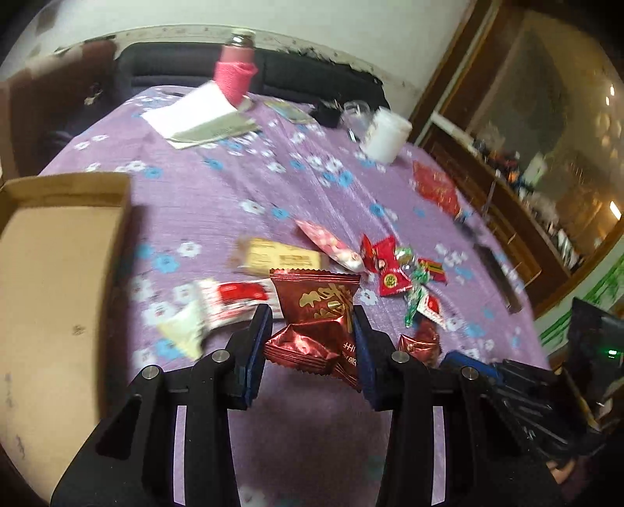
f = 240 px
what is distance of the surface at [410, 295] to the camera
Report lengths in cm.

23.4 centimetres

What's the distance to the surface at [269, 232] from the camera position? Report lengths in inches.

9.4 inches

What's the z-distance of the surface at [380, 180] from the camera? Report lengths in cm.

40.9 centimetres

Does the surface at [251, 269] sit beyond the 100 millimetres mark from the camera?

yep

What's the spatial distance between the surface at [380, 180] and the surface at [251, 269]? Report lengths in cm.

31.3 centimetres

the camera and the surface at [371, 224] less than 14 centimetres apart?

nope

